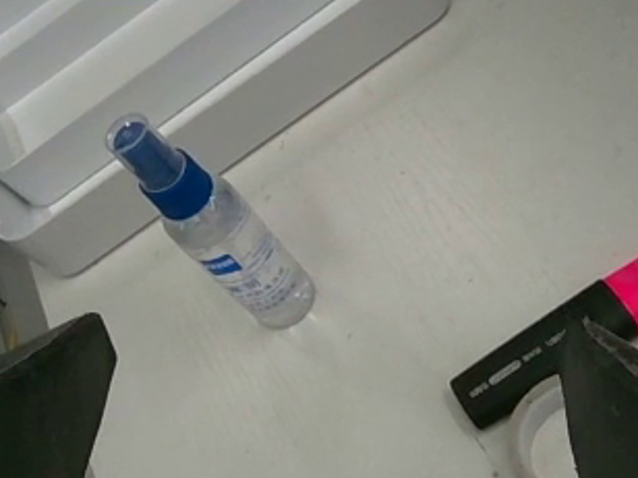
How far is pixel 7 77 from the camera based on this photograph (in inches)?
20.74

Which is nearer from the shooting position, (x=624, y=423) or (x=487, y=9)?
(x=624, y=423)

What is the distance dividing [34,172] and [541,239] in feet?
0.92

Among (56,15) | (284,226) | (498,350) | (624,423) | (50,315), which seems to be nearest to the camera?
(624,423)

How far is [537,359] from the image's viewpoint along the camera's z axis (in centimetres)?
30.6

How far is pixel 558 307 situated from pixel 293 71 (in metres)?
0.18

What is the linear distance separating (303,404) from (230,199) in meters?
0.10

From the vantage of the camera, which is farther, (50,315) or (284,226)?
(50,315)

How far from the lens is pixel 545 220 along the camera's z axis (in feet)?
1.15

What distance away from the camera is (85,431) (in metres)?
0.14

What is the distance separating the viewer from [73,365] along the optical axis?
13.6 centimetres

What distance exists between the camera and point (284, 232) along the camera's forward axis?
404 mm

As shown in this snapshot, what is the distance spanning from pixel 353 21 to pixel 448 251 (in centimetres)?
13.1

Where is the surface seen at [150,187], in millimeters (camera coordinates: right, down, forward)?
(-60, -18, 295)

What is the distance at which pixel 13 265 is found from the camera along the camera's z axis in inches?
18.72

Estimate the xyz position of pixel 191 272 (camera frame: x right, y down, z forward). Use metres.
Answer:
(-0.064, 0.017, 0.414)

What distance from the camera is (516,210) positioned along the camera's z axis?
0.36m

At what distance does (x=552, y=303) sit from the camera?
1.082 feet

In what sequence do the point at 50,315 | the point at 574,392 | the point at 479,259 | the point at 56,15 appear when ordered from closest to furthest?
the point at 574,392, the point at 479,259, the point at 50,315, the point at 56,15

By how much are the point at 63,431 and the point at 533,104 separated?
306 millimetres

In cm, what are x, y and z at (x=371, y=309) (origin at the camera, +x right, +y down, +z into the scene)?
(2.4, 3.2, 36.3)

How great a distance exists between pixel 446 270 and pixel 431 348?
0.123 feet

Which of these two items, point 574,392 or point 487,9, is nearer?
point 574,392
